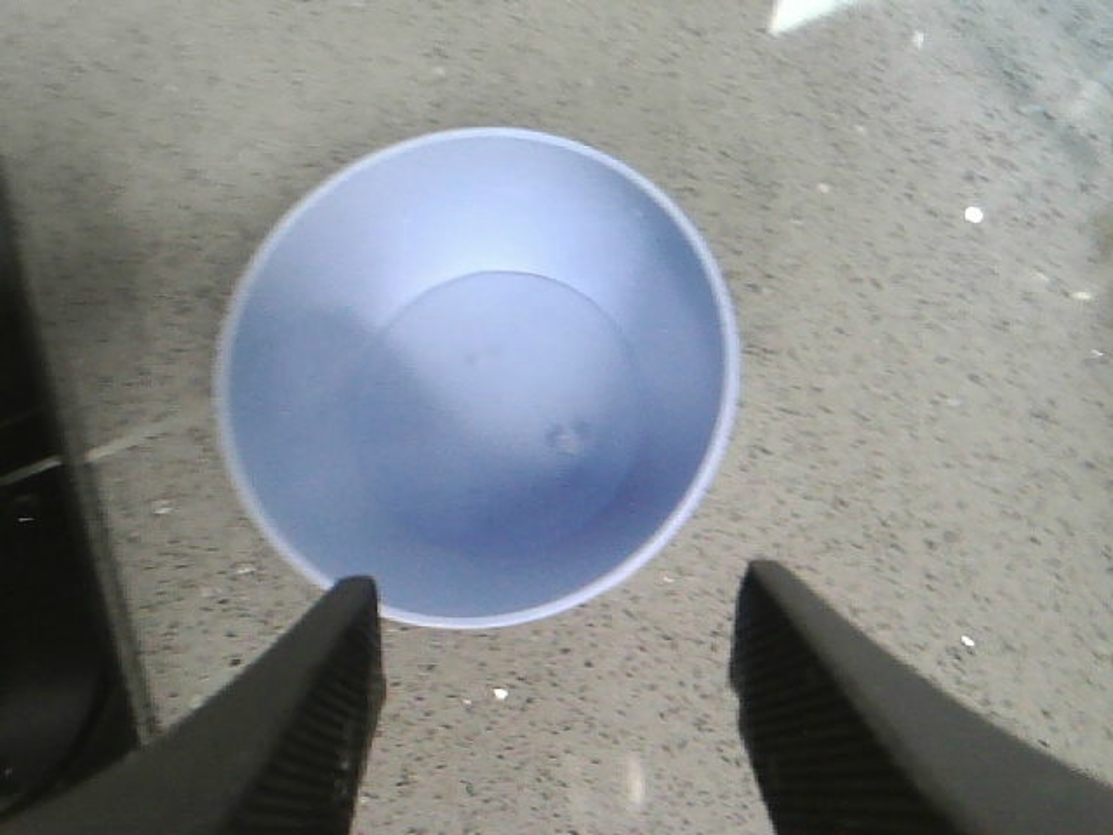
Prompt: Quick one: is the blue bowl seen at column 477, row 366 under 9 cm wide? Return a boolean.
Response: False

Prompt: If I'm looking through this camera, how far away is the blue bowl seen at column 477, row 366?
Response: About 31.9 cm from the camera.

